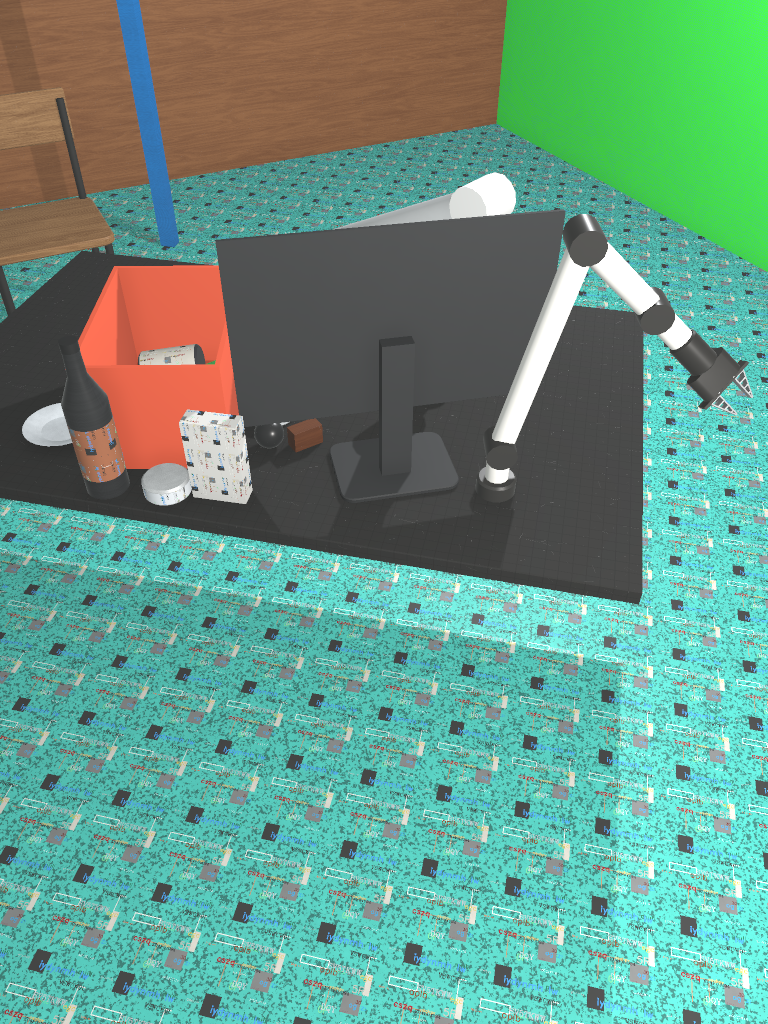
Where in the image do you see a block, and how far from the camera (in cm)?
[305, 434], 160.3 cm

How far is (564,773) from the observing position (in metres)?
1.950

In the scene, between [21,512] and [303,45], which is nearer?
[21,512]

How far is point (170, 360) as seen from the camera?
1.694 m

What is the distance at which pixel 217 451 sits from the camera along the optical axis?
1.435 m

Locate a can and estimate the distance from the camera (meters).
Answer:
(166, 484), 1.492 meters

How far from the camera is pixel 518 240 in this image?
1.325 m

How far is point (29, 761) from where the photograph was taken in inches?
77.50

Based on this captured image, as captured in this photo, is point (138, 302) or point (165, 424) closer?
point (165, 424)

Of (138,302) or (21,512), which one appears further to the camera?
(21,512)

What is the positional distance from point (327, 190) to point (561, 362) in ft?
10.074

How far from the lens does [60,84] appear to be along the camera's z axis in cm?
410.0

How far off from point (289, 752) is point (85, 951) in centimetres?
57.3

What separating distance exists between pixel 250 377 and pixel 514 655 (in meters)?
1.154

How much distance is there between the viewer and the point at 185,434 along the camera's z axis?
142.3 cm

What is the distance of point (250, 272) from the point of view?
126.6 cm

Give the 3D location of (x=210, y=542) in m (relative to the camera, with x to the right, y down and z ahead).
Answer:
(-0.515, 0.090, 2.512)

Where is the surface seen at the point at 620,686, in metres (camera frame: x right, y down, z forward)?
(0.595, 0.439, 2.131)

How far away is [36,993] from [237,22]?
4.330 m
